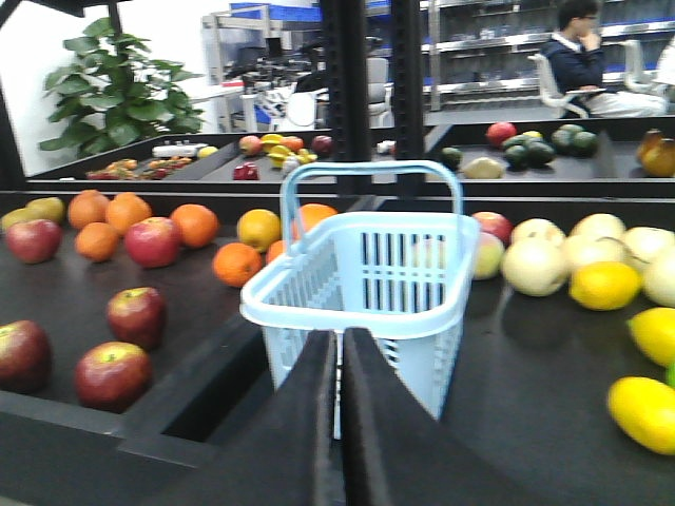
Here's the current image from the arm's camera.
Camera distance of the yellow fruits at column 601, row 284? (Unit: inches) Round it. 26 inches
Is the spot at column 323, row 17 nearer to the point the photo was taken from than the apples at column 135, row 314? no
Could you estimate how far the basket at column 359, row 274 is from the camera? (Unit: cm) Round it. 69 centimeters
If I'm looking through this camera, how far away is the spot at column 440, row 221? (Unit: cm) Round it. 64 centimeters
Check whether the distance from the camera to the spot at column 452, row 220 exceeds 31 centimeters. yes
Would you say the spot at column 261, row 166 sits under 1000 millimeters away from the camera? no
